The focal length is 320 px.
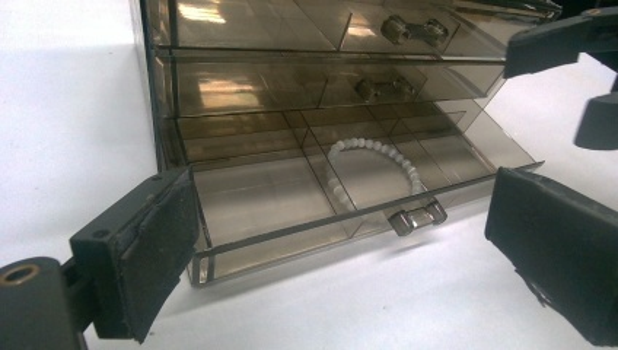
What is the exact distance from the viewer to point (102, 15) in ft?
0.835

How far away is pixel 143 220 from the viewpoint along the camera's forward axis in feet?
0.221

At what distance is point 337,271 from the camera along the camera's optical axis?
0.151 meters

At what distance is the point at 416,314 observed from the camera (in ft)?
0.482

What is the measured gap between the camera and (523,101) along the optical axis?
36.6cm

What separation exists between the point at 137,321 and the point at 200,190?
0.103m

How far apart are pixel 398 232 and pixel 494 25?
0.132m

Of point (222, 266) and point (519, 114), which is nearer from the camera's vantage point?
point (222, 266)

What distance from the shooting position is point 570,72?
514 millimetres

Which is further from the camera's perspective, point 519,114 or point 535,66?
point 519,114

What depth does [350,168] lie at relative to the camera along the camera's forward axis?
203mm

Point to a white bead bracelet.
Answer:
(373, 171)

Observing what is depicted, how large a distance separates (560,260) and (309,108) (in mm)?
128

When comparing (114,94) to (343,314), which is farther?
(114,94)

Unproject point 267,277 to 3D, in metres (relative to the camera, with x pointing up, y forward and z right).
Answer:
(-0.046, 0.141, -0.018)

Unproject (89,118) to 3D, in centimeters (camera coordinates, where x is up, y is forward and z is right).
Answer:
(3.1, 17.7, -12.3)

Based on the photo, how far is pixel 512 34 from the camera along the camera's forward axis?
0.191 metres

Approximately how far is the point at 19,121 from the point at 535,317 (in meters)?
0.288
